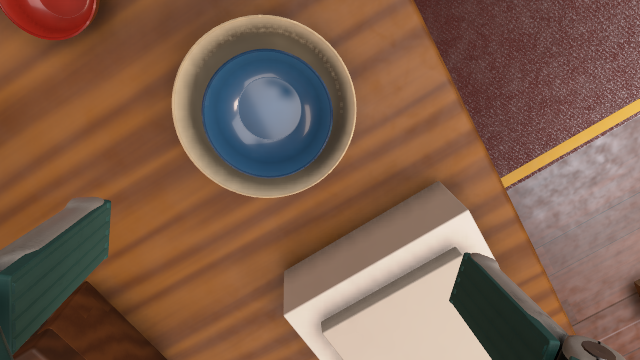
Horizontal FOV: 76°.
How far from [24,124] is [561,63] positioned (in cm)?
135.2

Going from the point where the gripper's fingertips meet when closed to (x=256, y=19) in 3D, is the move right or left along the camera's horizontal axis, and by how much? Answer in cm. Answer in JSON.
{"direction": "left", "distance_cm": 4.7}

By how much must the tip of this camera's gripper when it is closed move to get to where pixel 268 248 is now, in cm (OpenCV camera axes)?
(-5.4, 5.7, 35.0)

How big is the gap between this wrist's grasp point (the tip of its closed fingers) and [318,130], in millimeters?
280

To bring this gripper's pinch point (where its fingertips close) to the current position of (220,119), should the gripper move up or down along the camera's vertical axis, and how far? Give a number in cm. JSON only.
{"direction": "up", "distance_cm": 9.5}

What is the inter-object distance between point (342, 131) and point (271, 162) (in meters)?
0.085

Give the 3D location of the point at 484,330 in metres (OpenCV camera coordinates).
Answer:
(0.062, 0.056, 0.153)

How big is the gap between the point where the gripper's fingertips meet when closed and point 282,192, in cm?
26.5

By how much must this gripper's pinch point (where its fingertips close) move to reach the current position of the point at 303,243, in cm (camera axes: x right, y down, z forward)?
(-1.0, 5.1, 35.1)

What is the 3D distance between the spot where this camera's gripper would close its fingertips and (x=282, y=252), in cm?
36.0

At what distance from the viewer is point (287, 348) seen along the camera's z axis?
0.575 metres

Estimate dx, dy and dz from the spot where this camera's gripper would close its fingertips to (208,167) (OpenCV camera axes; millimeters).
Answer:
(-105, -43, 253)

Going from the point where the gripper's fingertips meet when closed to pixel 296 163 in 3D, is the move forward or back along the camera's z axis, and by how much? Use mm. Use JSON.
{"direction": "forward", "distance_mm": 265}

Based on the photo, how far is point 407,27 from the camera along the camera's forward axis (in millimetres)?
440

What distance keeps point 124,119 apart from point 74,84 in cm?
6.0

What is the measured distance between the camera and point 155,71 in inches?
17.18

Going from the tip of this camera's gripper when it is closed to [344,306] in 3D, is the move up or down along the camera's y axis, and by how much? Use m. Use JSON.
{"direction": "down", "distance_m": 0.109}

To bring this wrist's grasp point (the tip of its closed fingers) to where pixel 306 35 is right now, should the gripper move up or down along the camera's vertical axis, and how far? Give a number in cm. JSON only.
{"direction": "up", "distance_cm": 16.9}

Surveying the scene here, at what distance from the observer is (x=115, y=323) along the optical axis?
1.693ft

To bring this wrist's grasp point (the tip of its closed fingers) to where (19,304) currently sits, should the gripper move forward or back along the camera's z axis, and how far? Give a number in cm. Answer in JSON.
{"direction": "back", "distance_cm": 6.4}
